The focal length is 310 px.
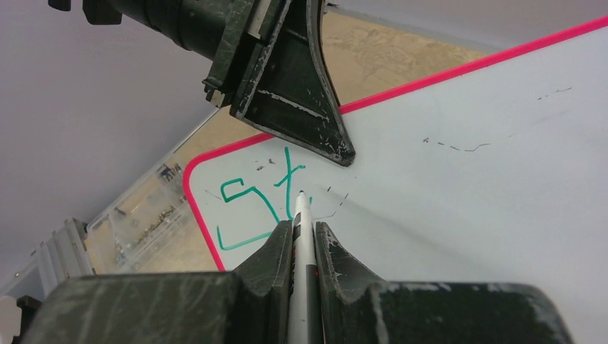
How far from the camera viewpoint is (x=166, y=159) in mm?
597

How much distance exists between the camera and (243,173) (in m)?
0.238

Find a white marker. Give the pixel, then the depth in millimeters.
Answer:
(302, 215), 145 millimeters

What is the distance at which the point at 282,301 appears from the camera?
0.079 metres

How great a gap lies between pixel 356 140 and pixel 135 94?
1.751 feet

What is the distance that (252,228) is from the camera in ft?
0.799

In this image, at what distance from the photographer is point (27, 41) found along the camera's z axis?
17.84 inches

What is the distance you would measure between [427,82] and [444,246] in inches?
4.61

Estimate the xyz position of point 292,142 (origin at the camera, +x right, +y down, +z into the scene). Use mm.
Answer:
(-12, -22, 209)

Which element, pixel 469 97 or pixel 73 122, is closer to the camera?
pixel 469 97

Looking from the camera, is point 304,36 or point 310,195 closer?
point 304,36

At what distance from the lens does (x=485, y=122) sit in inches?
8.00

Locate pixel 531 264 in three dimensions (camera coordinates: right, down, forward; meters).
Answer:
(0.158, 0.063, 0.219)

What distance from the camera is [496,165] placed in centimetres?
21.0

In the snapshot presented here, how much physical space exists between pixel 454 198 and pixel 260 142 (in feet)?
0.477

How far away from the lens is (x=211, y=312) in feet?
0.117

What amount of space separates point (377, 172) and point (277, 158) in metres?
0.073

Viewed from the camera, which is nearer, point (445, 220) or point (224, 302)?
point (224, 302)
